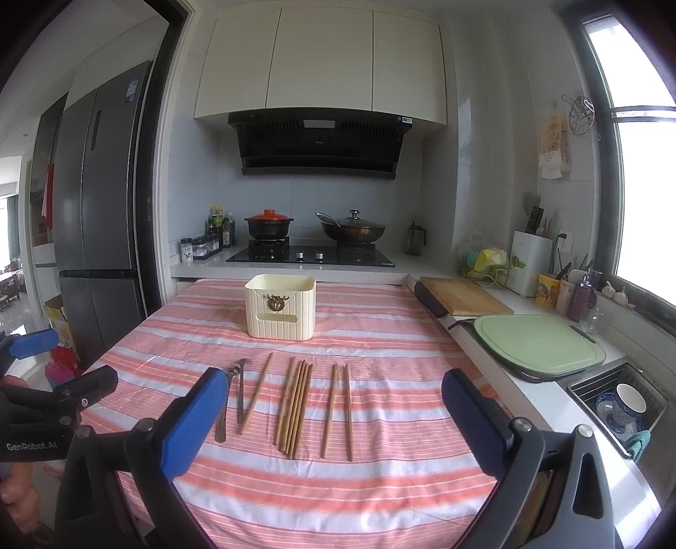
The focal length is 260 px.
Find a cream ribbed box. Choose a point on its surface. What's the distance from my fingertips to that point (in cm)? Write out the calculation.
Where the fingertips would meet: at (336, 363), depth ≈ 12.9 cm
Cream ribbed box: at (280, 302), depth ≈ 57.3 cm
Forward = object depth - fingertip depth = 57.3 - 12.9 = 44.4 cm
Right of the fingertips ≈ -12.1 cm
Down from the fingertips ≈ -1.4 cm
Distance = √(forward² + right² + down²) = √(44.4² + (-12.1)² + (-1.4)²) = 46.0 cm
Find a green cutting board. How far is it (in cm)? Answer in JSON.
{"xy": [543, 347], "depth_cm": 44.1}
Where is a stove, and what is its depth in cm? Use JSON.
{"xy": [261, 250], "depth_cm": 122.4}
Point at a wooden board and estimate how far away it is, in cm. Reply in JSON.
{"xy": [463, 298], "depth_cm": 71.1}
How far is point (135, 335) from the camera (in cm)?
53.3
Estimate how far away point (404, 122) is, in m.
1.010
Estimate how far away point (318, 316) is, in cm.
73.6
